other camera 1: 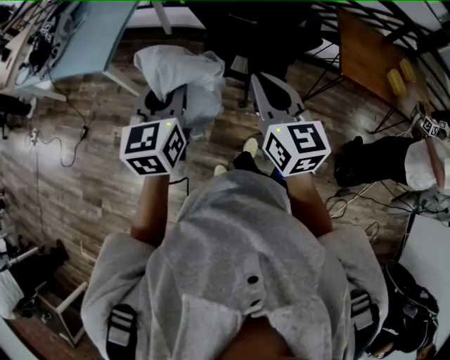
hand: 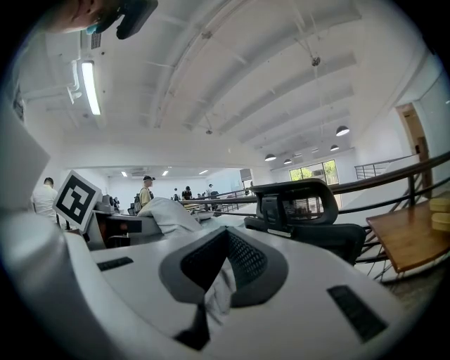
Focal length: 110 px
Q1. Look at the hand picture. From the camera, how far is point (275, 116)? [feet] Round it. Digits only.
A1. 12

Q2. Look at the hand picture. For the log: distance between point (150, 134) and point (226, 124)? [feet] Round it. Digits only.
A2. 10

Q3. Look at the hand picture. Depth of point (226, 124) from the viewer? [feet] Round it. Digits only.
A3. 14

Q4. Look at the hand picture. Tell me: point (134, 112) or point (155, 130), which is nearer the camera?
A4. point (134, 112)

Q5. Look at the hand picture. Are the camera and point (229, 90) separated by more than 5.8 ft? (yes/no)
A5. Yes

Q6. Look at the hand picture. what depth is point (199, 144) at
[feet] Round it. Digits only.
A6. 14

